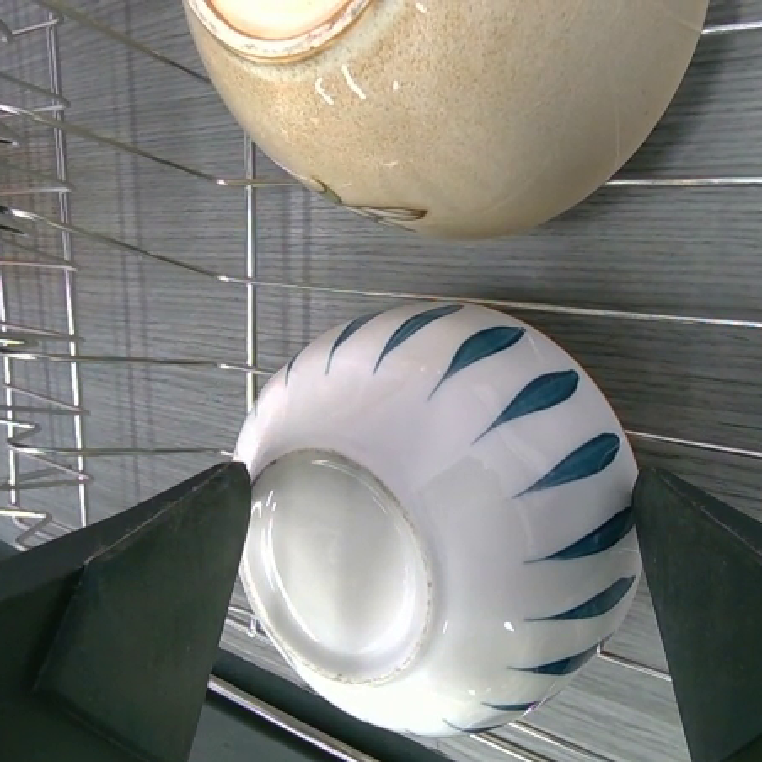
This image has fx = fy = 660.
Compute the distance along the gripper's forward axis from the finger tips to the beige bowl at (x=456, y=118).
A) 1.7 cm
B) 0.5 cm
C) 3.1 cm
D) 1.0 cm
C)
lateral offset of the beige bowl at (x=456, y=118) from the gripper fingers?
0.3 cm right
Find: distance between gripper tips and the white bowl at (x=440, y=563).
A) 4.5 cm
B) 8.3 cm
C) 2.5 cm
C)
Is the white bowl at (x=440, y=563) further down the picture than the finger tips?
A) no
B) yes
B)
